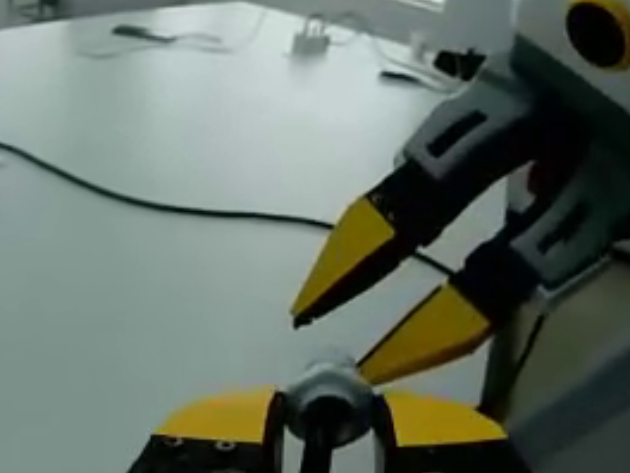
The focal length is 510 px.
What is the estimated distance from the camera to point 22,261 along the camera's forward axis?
409mm

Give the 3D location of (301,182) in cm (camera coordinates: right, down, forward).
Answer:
(-1.7, -7.1, 66.3)

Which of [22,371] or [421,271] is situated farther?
[421,271]

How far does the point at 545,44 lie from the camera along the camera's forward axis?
0.15m

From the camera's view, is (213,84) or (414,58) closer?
(213,84)

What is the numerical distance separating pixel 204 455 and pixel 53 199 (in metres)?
0.50

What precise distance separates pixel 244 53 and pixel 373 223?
3.870 ft

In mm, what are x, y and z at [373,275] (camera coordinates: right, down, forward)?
(20, 14, 175)

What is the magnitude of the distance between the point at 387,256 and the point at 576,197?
6.9 cm

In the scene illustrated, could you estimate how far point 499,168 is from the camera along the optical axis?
18.1cm

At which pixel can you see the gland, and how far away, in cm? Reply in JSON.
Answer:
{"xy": [325, 402], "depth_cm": 11.2}

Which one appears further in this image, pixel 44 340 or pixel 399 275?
pixel 399 275

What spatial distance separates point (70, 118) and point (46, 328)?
443 millimetres

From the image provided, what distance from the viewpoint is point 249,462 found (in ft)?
0.28

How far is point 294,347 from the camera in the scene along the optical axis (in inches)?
16.09

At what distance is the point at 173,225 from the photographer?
51.6 cm

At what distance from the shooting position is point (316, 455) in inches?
4.15

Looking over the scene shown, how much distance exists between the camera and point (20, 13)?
9.056ft
